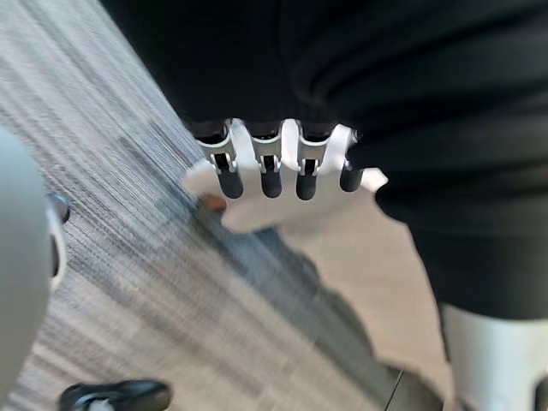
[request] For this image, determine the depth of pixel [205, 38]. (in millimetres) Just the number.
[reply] 61
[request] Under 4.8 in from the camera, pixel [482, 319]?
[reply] Yes
